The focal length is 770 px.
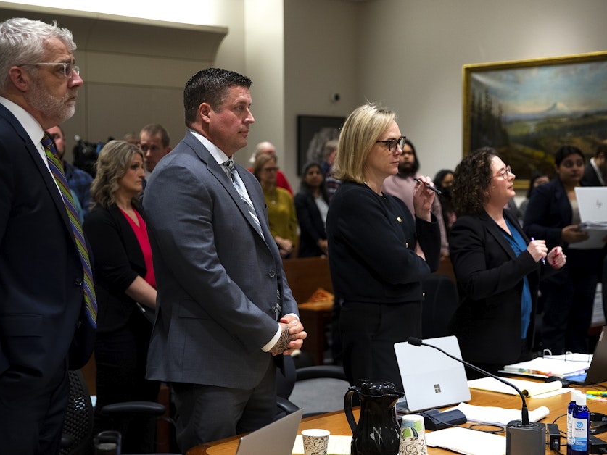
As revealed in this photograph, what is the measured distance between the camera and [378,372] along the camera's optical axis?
2667 mm

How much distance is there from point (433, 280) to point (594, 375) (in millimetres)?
938

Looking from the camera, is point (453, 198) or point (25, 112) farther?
point (453, 198)

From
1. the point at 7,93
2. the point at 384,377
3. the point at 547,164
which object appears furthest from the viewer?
the point at 547,164

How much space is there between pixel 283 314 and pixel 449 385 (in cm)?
54

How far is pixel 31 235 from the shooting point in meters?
1.82

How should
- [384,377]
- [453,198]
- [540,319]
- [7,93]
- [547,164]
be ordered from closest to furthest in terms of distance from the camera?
[7,93] < [384,377] < [453,198] < [540,319] < [547,164]

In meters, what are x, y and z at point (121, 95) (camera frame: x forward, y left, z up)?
(7.80, 1.84, 1.33)

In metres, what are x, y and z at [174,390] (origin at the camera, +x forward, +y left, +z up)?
(2.23, 0.37, -0.47)

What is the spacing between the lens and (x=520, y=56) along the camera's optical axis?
756cm

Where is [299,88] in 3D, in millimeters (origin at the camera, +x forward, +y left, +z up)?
(8297, 47, 1492)

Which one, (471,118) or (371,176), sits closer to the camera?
(371,176)

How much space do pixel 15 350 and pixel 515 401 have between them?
1.46 m

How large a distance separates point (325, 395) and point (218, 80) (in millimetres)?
3290

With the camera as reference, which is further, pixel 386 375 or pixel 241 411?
pixel 386 375

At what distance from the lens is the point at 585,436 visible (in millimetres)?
1770

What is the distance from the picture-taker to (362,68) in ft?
29.4

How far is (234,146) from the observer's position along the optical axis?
2337mm

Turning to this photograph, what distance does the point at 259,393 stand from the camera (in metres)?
2.28

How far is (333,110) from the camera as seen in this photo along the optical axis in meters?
8.70

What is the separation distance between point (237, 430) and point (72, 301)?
697 mm

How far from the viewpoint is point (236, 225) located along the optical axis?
2231mm

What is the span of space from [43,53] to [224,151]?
63 cm
